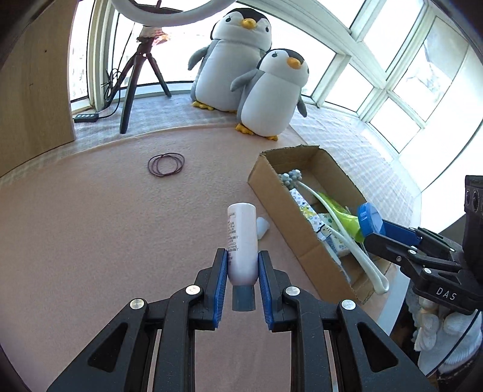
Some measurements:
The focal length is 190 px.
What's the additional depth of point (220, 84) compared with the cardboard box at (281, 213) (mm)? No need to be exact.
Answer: 100 millimeters
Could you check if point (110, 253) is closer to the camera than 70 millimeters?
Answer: no
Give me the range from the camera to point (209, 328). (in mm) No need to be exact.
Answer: 64 millimeters
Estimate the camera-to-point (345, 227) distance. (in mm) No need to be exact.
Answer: 219 millimeters
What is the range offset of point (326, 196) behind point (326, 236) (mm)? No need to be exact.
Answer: 126 millimeters
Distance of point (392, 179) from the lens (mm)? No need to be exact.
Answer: 613 millimeters
